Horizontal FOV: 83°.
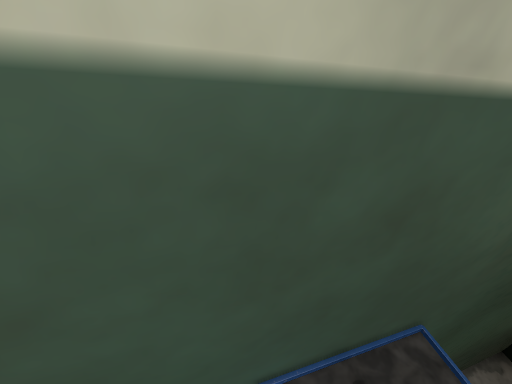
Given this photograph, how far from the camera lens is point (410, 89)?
0.201 meters

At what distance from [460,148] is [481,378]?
1930mm

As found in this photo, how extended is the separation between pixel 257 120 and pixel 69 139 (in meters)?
0.099

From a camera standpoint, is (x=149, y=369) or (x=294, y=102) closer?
(x=294, y=102)

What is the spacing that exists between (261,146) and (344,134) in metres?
0.063

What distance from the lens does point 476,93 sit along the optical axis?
22.8cm

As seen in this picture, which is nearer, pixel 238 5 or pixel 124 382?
pixel 238 5

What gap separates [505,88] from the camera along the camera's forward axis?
23.7 cm

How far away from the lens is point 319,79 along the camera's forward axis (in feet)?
0.560

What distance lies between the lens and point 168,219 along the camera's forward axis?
0.195 m

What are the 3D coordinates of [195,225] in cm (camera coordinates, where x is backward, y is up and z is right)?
(-20.7, -2.4, -4.3)

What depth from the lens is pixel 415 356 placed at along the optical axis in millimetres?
558

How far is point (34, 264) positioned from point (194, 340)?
7.36 inches

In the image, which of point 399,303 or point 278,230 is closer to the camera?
point 278,230

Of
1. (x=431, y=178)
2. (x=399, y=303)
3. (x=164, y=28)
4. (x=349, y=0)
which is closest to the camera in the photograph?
(x=164, y=28)

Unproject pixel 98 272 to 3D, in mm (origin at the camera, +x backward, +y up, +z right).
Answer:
(-201, -56, -110)

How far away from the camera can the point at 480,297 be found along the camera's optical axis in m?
0.660

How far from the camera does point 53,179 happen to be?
151mm

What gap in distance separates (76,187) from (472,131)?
31.2 cm

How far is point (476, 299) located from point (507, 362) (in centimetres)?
153.3

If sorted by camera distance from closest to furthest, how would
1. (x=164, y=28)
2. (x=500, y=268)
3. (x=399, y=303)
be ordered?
(x=164, y=28) → (x=399, y=303) → (x=500, y=268)

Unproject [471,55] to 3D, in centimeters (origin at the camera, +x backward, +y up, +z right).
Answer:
(-20.2, 9.5, 15.1)

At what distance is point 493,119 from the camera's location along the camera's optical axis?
0.844 feet
